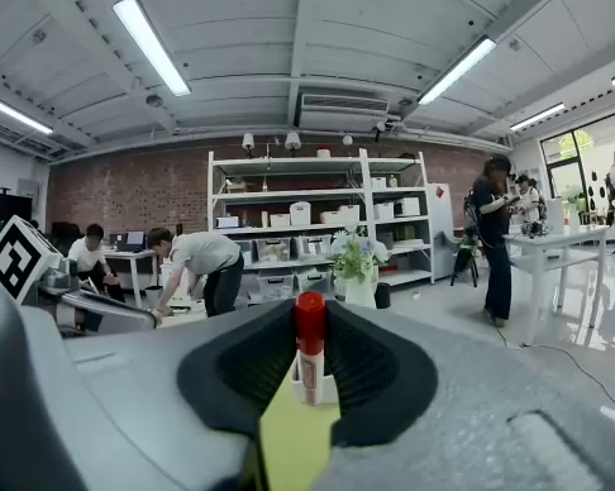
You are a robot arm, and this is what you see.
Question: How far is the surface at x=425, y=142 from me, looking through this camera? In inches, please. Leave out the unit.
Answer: 115.2

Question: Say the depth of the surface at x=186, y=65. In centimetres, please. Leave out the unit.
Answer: 131.0

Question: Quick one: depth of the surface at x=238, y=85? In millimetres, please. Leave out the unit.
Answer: 1803

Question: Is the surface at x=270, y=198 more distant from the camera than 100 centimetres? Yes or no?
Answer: Yes.

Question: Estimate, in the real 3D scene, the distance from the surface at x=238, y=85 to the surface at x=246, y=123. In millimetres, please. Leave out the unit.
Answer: 775

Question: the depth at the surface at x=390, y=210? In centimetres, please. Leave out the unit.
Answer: 233.1

